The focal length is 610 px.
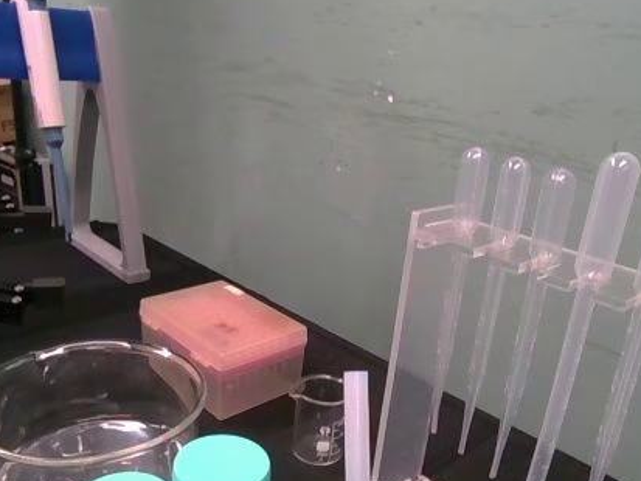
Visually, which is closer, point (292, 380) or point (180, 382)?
point (180, 382)

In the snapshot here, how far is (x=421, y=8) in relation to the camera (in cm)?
77.4

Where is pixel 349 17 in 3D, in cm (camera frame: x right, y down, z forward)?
(4.0, -30.4, 86.1)

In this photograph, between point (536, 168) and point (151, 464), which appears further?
point (536, 168)

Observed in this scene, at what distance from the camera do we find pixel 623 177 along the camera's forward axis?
0.750ft

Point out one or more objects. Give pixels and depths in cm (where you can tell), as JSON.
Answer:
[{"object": "pipette stand", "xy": [401, 354], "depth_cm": 31.9}, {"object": "beaker", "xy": [83, 430]}, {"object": "rod", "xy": [356, 463], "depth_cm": 15.4}]

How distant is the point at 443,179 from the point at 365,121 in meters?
0.151

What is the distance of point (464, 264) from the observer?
1.008 ft

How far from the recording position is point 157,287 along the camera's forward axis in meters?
0.644

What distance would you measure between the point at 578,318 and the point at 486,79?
527mm

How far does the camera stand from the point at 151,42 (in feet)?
4.085

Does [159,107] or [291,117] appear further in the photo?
[159,107]

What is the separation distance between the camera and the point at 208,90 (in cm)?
112.9

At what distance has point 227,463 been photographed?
0.676 ft

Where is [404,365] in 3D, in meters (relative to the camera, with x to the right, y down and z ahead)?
(0.045, 0.067, 0.323)

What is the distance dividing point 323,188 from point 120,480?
776 millimetres

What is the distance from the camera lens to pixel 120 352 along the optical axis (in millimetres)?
288

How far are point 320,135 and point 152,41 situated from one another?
0.507 meters
